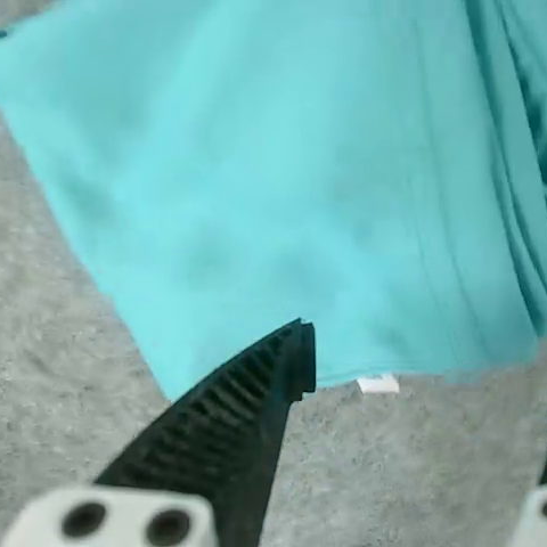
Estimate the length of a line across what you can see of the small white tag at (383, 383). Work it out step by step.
Actual size ≈ 1.7 cm
Edges: (358, 386), (398, 382)
Size in pixels = √((398 - 358)² + (386 - 382)²) = 40 px
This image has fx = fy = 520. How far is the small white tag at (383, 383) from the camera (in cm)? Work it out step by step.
Depth = focal length · actual size / size in pixels = 520 · 1.7 / 40 = 22.1 cm
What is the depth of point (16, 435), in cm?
24.6
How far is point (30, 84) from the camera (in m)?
0.169
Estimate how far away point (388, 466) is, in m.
0.239
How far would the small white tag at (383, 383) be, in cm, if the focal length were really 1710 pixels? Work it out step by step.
Depth = focal length · actual size / size in pixels = 1710 · 1.7 / 40 = 72.7 cm
